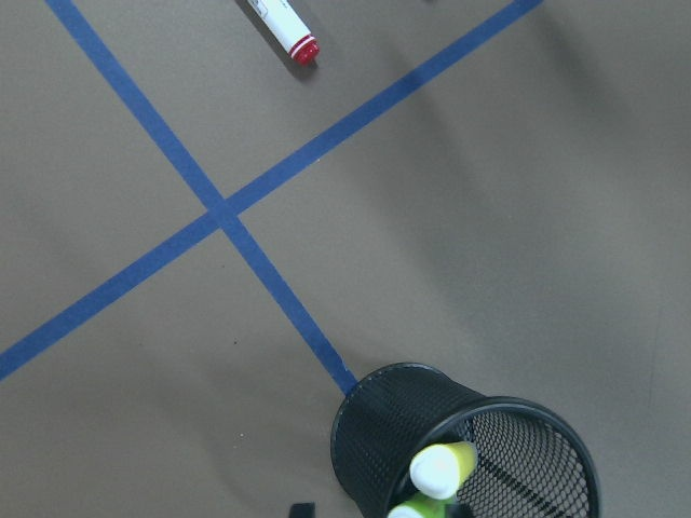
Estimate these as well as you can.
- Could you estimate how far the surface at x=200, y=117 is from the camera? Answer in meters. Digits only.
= 0.25
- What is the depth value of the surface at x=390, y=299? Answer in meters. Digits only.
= 0.28
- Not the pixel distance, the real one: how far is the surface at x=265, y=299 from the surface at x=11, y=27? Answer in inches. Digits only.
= 7
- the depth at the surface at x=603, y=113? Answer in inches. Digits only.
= 12
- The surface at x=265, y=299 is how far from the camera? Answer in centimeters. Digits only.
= 26
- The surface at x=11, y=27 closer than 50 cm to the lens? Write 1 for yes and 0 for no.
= 1
